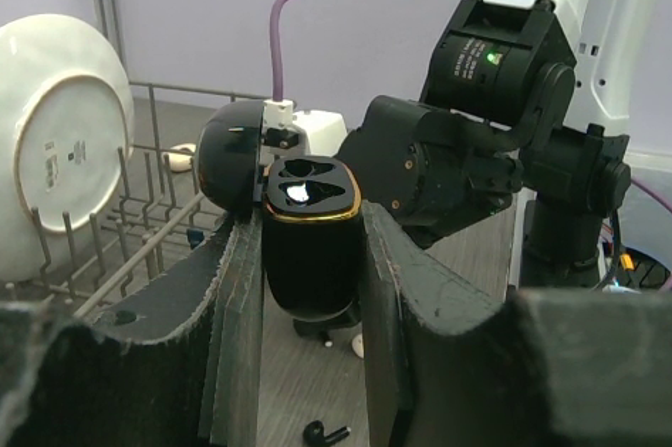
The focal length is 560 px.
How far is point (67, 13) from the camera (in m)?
0.913
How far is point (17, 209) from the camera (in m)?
0.390
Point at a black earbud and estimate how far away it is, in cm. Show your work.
Position in the image: (313, 434)
Opposite edges: (303, 432), (340, 441)
Apparent size = √((340 - 303)² + (441 - 432)²) = 38 px
Physical size ≈ 2.5 cm
Depth = focal length · physical size / apparent size = 560 · 2.5 / 38 = 36.8 cm
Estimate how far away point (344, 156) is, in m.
0.317
